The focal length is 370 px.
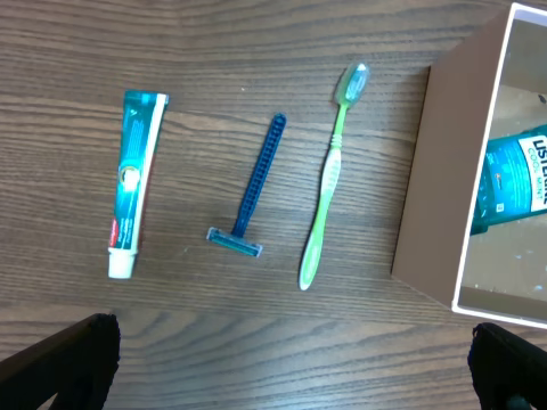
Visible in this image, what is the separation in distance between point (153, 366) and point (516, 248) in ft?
1.06

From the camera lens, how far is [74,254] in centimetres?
29.8

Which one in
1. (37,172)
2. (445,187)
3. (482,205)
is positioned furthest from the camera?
(37,172)

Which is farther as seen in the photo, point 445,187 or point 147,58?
point 147,58

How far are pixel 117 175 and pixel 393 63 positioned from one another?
0.24m

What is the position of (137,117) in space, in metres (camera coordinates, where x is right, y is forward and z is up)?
(-0.104, 0.289, 0.067)

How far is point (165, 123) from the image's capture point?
30.0 centimetres

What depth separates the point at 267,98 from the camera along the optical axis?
0.995ft

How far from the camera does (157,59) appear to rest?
0.30 m

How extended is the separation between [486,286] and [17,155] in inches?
15.70

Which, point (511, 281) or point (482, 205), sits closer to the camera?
point (482, 205)

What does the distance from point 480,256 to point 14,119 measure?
397 mm

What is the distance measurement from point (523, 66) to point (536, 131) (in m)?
0.06

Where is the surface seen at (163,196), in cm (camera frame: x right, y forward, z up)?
(-8.7, 30.0, 0.7)

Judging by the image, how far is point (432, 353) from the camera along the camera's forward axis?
0.31 metres

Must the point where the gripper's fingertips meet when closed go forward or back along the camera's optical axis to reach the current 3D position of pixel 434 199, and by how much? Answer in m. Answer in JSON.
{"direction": "forward", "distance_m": 0.152}

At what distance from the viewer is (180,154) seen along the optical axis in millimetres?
301

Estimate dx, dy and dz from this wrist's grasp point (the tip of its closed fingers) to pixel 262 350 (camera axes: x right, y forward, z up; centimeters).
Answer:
(-1.3, 21.0, -8.6)

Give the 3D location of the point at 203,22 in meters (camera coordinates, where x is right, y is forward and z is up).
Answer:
(-0.056, 0.300, 0.147)

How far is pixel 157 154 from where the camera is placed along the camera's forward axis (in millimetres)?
300

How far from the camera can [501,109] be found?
31.0cm

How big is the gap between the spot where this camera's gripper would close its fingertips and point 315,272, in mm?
211

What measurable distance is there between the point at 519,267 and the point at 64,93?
0.41m

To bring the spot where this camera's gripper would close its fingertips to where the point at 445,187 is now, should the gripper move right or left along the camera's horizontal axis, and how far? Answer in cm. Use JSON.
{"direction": "right", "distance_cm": 10.8}

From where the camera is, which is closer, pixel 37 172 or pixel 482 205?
pixel 482 205

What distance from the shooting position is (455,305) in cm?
20.5

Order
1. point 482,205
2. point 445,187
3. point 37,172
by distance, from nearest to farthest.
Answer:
point 445,187, point 482,205, point 37,172
